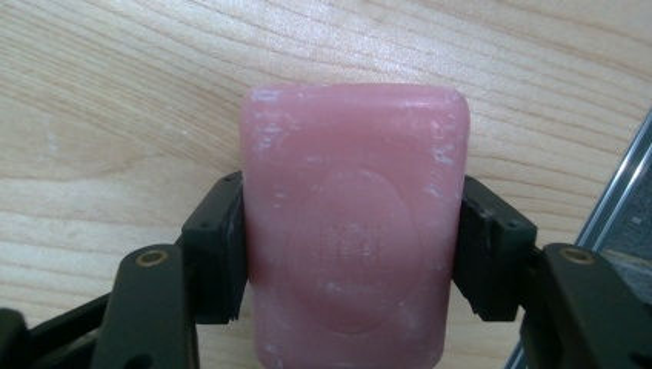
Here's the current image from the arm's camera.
- Estimate the real-world distance between point [252, 228] and the soap seen at [355, 223].
- 2.4 centimeters
- Range to point [632, 46]?
- 9.8 centimeters
- The soap seen at [355, 223] or point [126, 143]: which one is nearer the camera?
- the soap seen at [355, 223]
- Nearer to camera: point [311, 29], or point [199, 282]?
- point [199, 282]
- Distance from point [126, 143] to point [199, 282]?
- 5.5 centimeters
- Camera distance of point [73, 43]?
- 9.2 centimeters
- Measure point [597, 94] to point [632, 46], straight line.
- 1.5 centimeters
- Figure out whether point [252, 228] or point [597, 94] is nearer the camera.
- point [252, 228]
